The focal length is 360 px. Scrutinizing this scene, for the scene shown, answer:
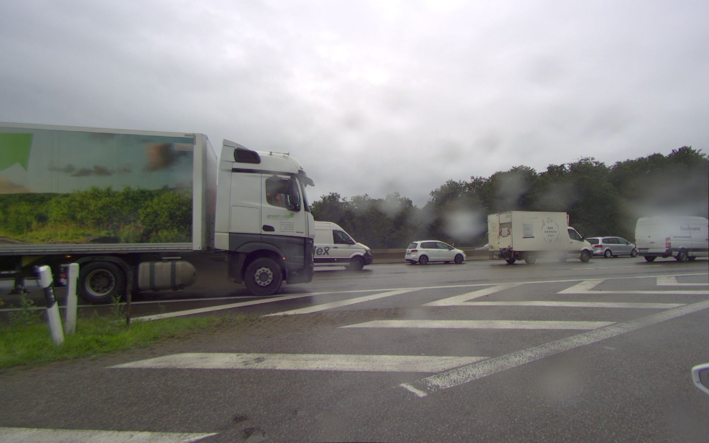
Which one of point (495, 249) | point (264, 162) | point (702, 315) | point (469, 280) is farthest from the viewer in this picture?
point (495, 249)

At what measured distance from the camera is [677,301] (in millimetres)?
7481

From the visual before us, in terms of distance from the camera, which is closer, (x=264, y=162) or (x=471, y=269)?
(x=264, y=162)

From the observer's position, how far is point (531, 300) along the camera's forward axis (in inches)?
293

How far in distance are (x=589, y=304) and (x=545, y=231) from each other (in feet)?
55.8

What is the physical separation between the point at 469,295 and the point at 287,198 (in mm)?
5138

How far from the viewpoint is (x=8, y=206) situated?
800cm

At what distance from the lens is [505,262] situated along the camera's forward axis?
882 inches

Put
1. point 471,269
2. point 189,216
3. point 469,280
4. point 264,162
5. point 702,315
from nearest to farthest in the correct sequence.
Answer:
point 702,315, point 189,216, point 264,162, point 469,280, point 471,269

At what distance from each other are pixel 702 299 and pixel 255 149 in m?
10.8

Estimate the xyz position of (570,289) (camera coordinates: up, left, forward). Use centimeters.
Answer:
(-156, -531, 906)

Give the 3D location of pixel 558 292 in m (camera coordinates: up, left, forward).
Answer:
(-1.51, -4.62, 8.36)

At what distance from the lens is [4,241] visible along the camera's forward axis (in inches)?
314

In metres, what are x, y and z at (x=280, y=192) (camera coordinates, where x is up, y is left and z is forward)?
(0.81, 2.03, 9.65)

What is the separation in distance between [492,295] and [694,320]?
3.35 m

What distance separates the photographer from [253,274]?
9394 mm

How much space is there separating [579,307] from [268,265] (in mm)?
7081

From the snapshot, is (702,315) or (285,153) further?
(285,153)

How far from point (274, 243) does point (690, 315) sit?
8557mm

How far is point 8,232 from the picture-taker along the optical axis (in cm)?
800

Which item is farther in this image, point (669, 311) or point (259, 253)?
point (259, 253)

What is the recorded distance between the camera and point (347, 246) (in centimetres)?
1923

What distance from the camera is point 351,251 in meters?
19.6
